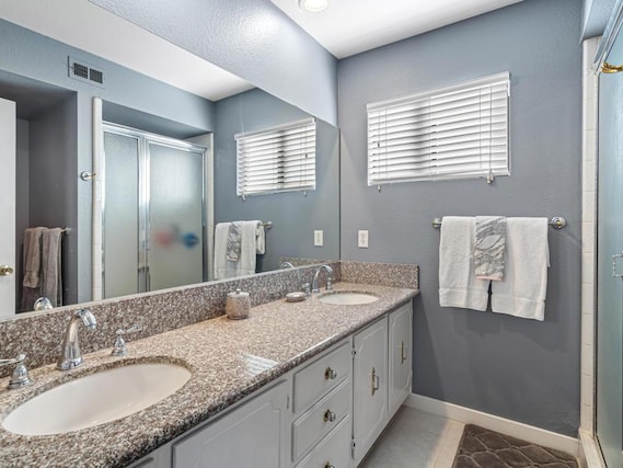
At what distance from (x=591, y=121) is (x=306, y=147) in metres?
1.51

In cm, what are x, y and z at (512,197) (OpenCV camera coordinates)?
(111, -20, 194)

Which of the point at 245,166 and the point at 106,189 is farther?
the point at 245,166

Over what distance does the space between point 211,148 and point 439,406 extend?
6.65 ft

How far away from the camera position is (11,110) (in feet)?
2.95

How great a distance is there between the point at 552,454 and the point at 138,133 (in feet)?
8.12

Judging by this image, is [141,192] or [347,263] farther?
[347,263]

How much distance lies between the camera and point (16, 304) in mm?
929

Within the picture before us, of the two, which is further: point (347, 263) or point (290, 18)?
point (347, 263)

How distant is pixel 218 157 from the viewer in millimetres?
1635

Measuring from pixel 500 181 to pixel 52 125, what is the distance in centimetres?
208

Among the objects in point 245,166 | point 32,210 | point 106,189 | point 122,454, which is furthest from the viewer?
point 245,166

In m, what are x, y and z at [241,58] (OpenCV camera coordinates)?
(-0.35, -0.87, 1.69)

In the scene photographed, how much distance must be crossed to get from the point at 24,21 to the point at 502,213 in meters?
2.19

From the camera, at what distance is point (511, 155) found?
6.36 ft

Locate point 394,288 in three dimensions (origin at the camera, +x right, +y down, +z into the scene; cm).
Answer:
(54, 35, 225)

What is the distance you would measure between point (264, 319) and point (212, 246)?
42cm

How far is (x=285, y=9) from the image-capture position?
1.92 meters

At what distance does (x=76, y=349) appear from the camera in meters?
0.95

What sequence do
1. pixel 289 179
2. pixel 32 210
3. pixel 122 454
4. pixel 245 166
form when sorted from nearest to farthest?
pixel 122 454 < pixel 32 210 < pixel 245 166 < pixel 289 179

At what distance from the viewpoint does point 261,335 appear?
1.27 m

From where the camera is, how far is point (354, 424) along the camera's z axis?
59.0 inches

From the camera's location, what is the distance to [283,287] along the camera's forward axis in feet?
6.46
